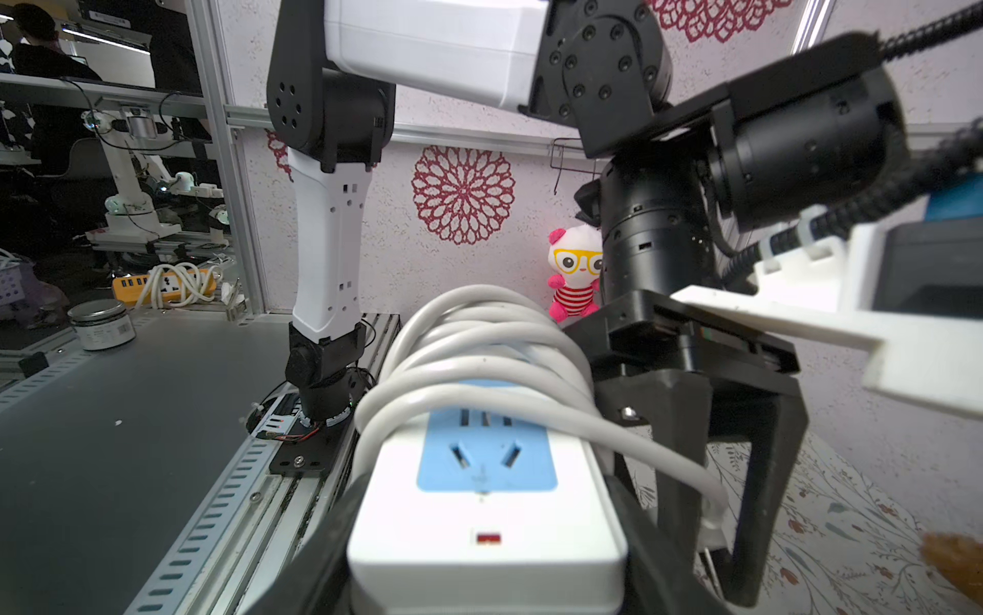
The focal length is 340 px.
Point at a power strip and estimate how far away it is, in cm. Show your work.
Location: (486, 528)
Edge pixels: (359, 511), (614, 511)
Apparent span = 614 - 359 = 255 px
Real span ≈ 5.1 cm
Distance from the camera = focal length × real span / apparent span = 340 × 5.1 / 255 = 6.8 cm
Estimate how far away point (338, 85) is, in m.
0.274
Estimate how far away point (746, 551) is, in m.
0.127
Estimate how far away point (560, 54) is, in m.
0.190
